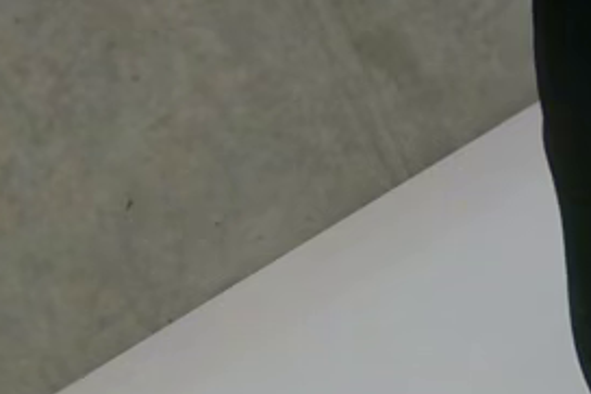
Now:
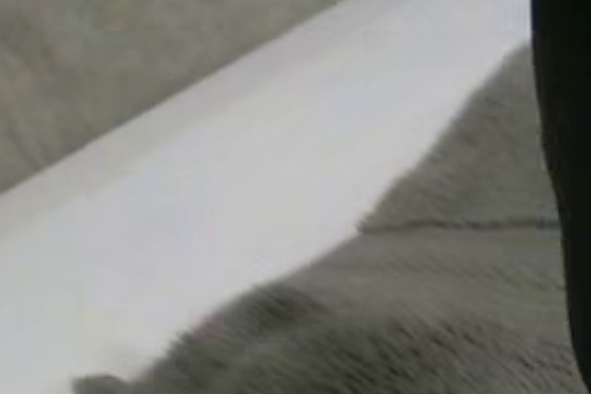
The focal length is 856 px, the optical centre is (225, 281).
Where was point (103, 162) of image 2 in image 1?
[475, 173]
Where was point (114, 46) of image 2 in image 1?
[476, 56]
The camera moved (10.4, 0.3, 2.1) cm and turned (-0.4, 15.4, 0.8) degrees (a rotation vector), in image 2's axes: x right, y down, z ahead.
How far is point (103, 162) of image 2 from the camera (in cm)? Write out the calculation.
Same point in image 1: (475, 173)
Lens distortion: small
Without the rotation = (475, 173) rotated by (0.4, -15.4, -0.8) degrees = (237, 170)
Parallax in x = 237 - 103 = 134 px
Pixels from centre = 237 - 225 = 12 px
Depth = (focal length × move right - pixels from centre × move ahead) / parallax = (856 × 10.4 - 12 × 2.1) / 134 = (8902.4 - 25.2) / 134 = 8877.2 / 134 = 66.2 cm
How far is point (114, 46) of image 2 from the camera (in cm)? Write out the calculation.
Same point in image 1: (476, 56)
Lens distortion: small
Without the rotation = (476, 56) rotated by (0.4, -15.4, -0.8) degrees = (236, 57)
Parallax in x = 236 - 114 = 122 px
Pixels from centre = 236 - 225 = 11 px
Depth = (focal length × move right - pixels from centre × move ahead) / parallax = (856 × 10.4 - 11 × 2.1) / 122 = (8902.4 - 23.1) / 122 = 8879.3 / 122 = 72.8 cm
